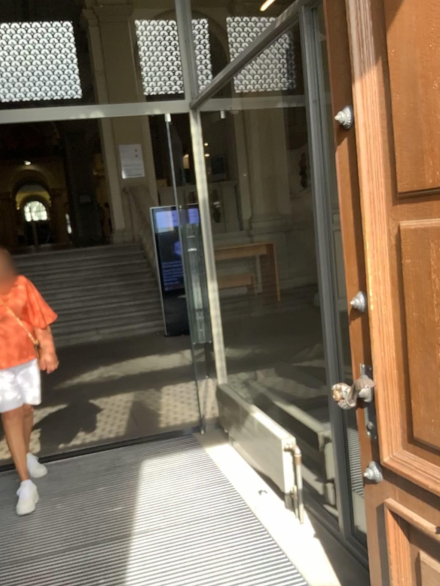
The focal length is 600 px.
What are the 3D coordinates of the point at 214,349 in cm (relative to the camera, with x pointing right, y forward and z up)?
(-4, 446, -42)

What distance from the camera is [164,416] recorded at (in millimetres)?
4758

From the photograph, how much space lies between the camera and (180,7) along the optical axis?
412 centimetres

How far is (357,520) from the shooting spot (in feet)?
8.71

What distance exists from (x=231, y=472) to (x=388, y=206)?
2402 mm

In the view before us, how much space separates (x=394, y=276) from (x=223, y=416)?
10.6 feet

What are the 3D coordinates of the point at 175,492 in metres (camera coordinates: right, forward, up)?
(-0.26, 3.44, -1.15)

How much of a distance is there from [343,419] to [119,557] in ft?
4.06

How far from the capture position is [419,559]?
64.9 inches

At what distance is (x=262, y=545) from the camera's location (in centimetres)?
277

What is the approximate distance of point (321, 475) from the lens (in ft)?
10.7

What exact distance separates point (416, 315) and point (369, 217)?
31cm

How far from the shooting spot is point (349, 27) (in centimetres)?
159

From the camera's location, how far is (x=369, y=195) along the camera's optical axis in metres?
1.63

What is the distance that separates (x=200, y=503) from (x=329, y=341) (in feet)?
4.67

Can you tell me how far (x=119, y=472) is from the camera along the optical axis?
3809 mm

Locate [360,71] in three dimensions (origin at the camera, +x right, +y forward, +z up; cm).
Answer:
(35, 155, 56)

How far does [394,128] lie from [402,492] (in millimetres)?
982
